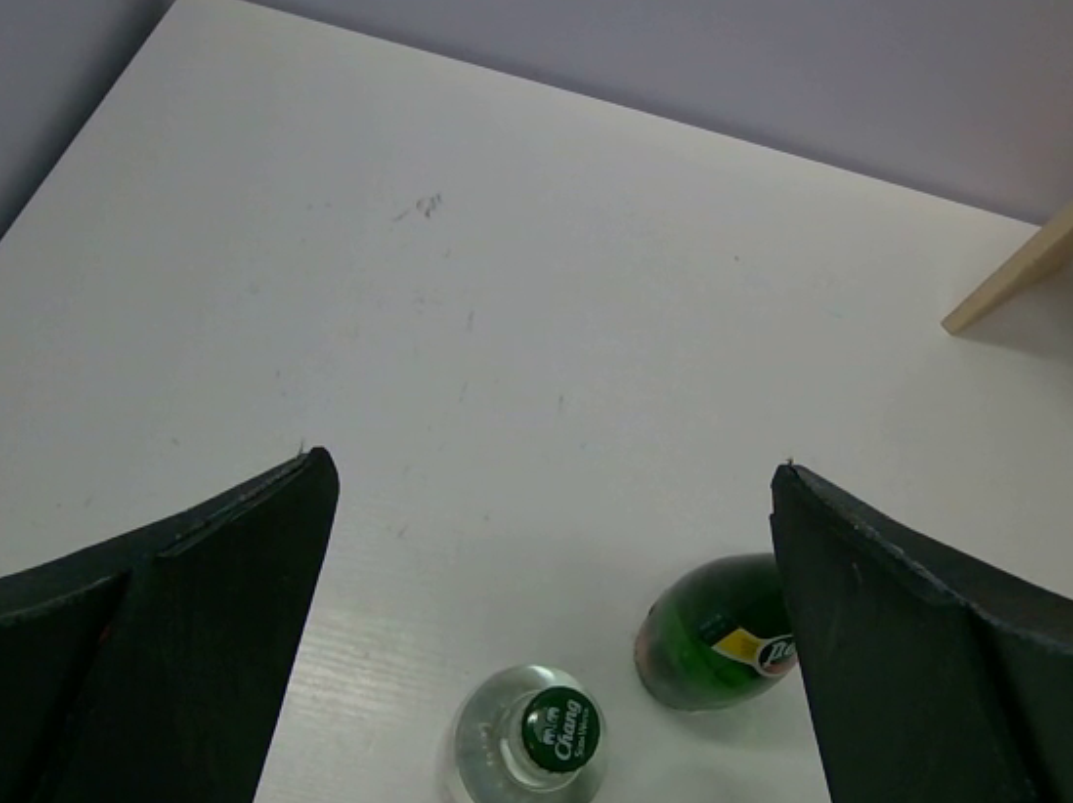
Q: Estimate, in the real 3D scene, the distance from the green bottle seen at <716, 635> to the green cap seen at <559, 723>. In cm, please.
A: 11.5
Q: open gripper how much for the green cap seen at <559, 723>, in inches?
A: 1.0
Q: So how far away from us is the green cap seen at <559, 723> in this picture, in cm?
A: 25.3
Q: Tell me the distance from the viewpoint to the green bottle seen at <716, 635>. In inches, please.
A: 13.6
